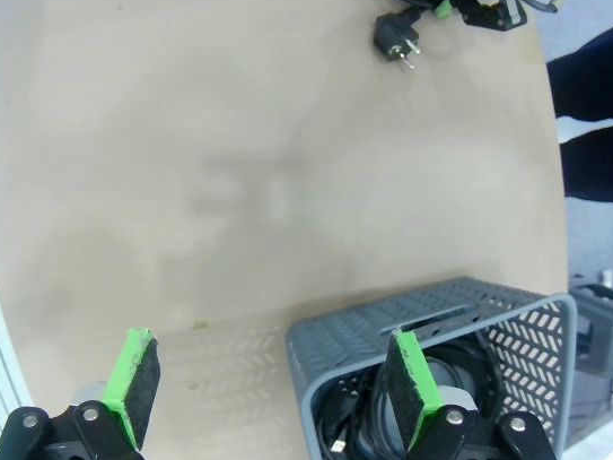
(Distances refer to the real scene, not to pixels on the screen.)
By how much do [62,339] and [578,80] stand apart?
37.03 inches

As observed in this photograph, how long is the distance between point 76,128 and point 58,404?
254 millimetres

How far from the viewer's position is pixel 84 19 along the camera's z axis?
28.9cm

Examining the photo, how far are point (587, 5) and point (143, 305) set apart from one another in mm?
2119

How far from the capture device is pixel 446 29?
355mm

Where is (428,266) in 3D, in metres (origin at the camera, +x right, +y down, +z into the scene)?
(0.115, 0.034, 0.375)

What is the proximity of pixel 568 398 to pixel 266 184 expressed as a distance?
1.055 feet

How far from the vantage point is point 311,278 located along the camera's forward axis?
353mm

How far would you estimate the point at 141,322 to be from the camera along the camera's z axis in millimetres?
327

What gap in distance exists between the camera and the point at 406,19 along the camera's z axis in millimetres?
326

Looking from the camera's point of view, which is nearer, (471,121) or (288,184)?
(288,184)

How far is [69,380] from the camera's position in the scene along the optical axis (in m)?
0.317

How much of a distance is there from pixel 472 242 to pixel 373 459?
0.237 m

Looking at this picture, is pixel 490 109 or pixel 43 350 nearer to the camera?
pixel 43 350

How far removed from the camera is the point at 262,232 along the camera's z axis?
0.340m

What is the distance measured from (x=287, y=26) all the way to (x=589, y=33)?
184.1 centimetres

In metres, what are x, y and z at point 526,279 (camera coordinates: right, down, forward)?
(0.241, 0.055, 0.403)

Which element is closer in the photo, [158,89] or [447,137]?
[158,89]

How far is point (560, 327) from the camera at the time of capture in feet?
0.923

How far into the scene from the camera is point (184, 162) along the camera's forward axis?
321 millimetres

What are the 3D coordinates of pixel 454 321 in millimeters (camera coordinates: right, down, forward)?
(102, 64, 268)

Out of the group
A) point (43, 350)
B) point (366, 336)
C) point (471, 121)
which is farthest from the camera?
point (471, 121)

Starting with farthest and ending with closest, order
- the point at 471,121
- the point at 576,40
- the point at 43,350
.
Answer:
1. the point at 576,40
2. the point at 471,121
3. the point at 43,350
